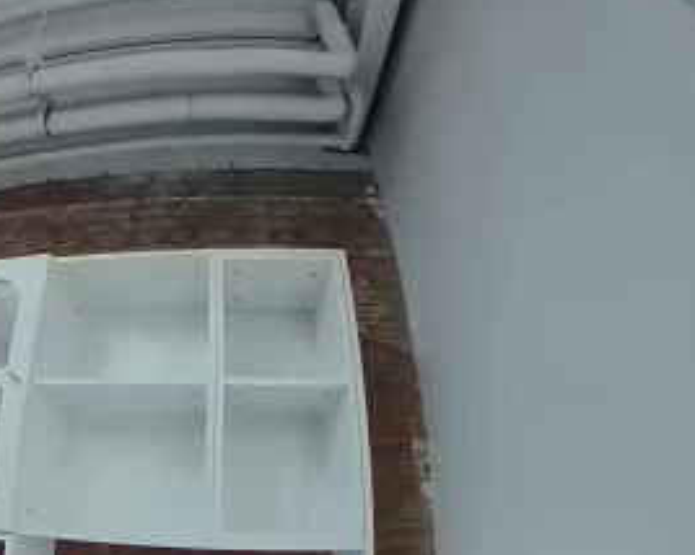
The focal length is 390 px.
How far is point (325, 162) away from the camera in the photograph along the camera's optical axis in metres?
1.60

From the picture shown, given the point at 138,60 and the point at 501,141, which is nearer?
the point at 501,141

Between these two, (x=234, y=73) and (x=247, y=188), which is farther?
(x=247, y=188)

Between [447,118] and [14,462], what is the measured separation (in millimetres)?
1322

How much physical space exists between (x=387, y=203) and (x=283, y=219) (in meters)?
0.38

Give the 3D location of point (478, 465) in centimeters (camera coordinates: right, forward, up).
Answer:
(32.4, 88.1, -40.2)

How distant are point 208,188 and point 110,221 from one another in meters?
0.37

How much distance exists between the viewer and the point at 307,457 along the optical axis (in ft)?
2.92

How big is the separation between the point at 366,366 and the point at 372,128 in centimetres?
96.6

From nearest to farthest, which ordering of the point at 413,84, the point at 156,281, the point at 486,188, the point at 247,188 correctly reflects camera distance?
the point at 156,281, the point at 486,188, the point at 413,84, the point at 247,188

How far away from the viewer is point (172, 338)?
948 millimetres

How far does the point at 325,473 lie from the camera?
0.85 m

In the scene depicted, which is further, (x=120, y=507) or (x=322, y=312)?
(x=322, y=312)

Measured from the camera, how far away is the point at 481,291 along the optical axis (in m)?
0.98

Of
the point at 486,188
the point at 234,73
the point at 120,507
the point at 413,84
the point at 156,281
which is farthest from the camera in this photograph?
the point at 413,84

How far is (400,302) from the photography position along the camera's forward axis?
132.9 cm

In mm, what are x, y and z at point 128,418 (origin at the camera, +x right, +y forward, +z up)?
(-509, 792, -326)

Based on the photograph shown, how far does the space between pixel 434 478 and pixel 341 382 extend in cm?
48.7

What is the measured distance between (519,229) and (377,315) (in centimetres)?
52.8

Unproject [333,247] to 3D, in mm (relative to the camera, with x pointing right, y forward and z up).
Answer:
(-45, 1373, 98)

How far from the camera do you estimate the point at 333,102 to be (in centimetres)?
131.1

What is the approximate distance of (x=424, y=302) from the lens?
123.7cm

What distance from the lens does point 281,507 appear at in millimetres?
807
